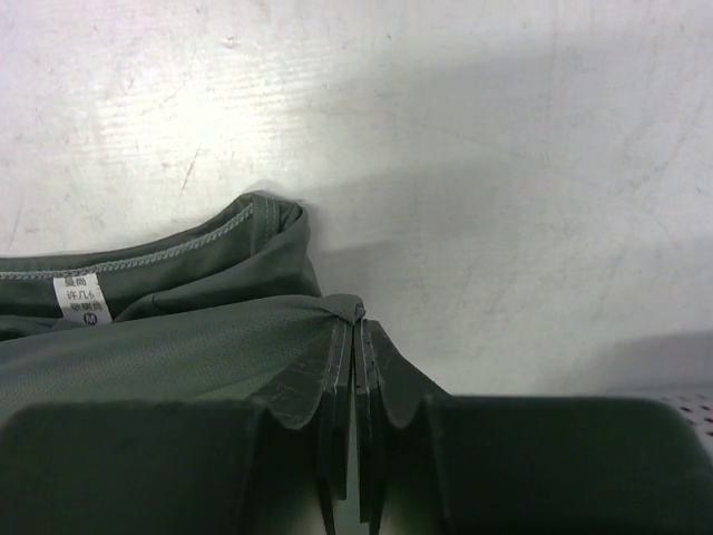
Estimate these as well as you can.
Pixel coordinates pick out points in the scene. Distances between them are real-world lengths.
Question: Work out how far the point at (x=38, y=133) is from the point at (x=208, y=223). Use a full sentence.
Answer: The distance of the point at (x=38, y=133) from the point at (x=208, y=223) is about 0.083 meters.

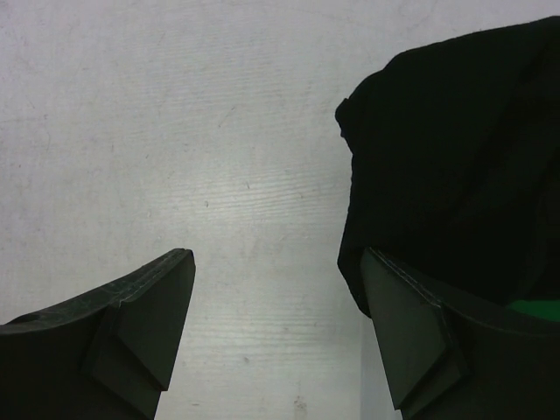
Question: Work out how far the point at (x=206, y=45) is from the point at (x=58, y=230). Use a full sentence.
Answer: The distance of the point at (x=206, y=45) from the point at (x=58, y=230) is about 0.216 meters.

